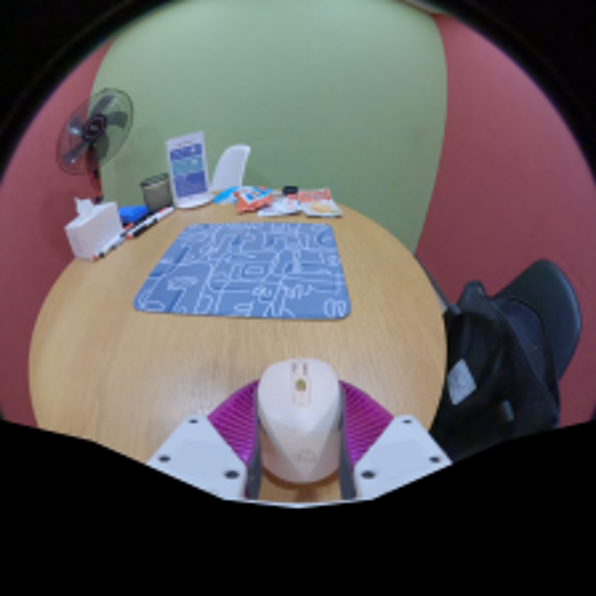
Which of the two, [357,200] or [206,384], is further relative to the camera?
[357,200]

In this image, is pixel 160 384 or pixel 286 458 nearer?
pixel 286 458

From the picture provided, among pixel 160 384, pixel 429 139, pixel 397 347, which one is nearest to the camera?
pixel 160 384

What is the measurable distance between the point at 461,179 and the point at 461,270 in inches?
22.56

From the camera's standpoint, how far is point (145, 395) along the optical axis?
0.592ft

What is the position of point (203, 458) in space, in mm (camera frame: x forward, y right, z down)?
(64, -35, 59)

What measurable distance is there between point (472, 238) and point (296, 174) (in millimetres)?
1106

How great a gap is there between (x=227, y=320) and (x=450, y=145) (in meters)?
1.630

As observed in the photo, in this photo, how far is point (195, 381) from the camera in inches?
7.91

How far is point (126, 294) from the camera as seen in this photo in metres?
0.287

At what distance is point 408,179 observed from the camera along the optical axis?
4.166 feet

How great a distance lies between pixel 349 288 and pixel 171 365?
241mm

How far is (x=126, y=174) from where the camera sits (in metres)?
1.002

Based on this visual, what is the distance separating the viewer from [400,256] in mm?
383

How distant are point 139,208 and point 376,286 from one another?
583 millimetres

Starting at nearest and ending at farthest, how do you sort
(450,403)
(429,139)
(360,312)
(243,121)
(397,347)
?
(397,347), (360,312), (450,403), (243,121), (429,139)

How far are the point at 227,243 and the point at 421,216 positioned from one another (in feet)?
5.166

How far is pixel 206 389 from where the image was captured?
196mm

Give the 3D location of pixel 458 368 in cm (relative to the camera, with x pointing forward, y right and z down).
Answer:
(35.8, 31.4, 13.9)

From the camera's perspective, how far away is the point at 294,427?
0.106 meters

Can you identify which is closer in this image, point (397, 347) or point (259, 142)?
point (397, 347)

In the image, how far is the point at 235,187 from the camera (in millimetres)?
630

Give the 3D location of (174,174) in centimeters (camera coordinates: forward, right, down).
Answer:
(46.3, -31.2, -30.9)
